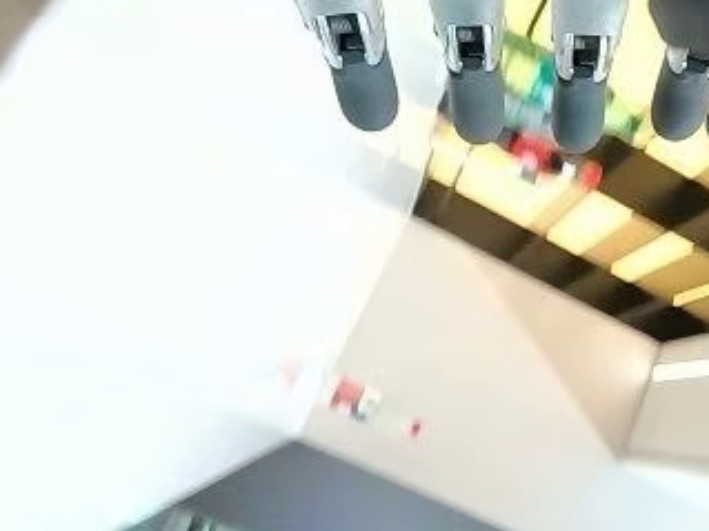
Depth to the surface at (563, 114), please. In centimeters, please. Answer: Looks like 18 cm.
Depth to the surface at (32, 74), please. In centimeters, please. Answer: Looks like 14 cm.
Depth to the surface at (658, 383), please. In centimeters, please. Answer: Looks like 130 cm.
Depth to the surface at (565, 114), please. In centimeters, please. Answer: Looks like 18 cm.
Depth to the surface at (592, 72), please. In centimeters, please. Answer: Looks like 17 cm.
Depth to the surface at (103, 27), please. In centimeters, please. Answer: Looks like 15 cm.
